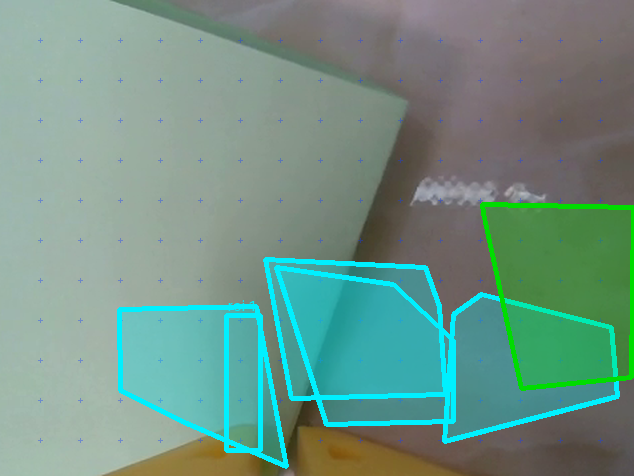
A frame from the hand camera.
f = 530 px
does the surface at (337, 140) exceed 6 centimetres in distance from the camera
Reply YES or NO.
YES
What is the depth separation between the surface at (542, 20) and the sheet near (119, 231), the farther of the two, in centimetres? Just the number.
3.4
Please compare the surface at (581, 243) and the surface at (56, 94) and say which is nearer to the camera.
surface at (581, 243)
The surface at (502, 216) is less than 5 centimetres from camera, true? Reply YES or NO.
NO
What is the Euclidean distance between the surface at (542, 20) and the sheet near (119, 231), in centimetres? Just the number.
8.1
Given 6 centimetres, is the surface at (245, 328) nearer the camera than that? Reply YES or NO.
NO
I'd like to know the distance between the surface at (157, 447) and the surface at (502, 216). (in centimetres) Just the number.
8.3
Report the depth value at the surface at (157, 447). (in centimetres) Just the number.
10.8
